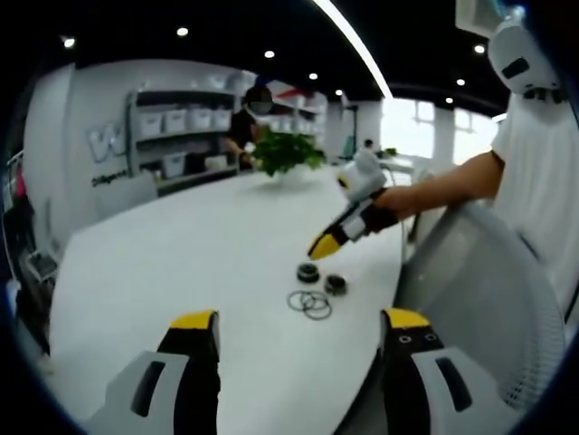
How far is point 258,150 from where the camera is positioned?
0.890 metres

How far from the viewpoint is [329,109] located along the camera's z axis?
4658 mm

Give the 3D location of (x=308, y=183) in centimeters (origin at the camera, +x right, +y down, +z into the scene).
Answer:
(7.3, -22.8, 110.1)

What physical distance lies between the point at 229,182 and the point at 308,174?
0.577 meters

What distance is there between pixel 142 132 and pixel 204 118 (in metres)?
0.789

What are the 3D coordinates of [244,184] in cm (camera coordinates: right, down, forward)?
(-30.8, -23.3, 112.4)

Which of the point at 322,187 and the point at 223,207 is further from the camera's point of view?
the point at 322,187

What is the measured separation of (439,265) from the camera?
260 millimetres

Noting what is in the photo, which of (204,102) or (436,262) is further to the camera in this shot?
(204,102)

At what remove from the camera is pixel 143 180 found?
0.926 metres

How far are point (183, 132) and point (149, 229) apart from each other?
1.780m

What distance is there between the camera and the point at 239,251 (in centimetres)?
43.4

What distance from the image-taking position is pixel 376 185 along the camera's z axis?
0.946ft

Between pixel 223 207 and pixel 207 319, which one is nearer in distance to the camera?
pixel 207 319

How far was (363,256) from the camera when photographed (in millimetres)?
411

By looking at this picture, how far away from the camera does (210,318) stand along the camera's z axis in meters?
0.093

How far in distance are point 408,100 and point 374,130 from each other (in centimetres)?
137.4
